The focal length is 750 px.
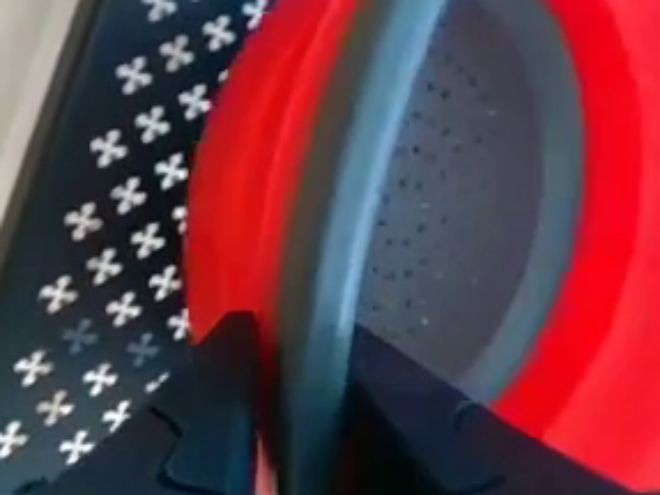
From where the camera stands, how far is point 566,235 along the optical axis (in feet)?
0.633

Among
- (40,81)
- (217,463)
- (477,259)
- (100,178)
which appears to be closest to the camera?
(217,463)

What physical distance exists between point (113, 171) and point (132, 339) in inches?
1.48

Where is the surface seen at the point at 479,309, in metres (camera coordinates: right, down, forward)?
(0.034, 0.014, 0.185)

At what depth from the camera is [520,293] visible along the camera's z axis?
190 millimetres

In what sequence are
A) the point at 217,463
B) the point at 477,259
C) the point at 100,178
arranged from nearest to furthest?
the point at 217,463 → the point at 100,178 → the point at 477,259

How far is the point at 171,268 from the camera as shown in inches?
6.46

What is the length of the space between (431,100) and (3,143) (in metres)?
0.185

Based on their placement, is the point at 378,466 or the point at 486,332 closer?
the point at 378,466

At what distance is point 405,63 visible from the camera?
84 mm

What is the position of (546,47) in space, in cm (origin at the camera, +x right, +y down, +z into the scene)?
(4.8, -4.6, 17.6)

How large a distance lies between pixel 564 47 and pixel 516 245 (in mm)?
47

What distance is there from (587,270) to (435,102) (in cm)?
6.2

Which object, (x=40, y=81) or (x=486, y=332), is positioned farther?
(x=40, y=81)

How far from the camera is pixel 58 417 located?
155 millimetres

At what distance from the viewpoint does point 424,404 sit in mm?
77

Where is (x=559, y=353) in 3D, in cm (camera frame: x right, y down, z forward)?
(5.4, 2.5, 19.2)

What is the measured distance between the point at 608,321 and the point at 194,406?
142mm

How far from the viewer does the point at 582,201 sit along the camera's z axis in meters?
0.193

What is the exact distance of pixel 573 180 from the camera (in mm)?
191

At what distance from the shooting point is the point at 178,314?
0.549ft
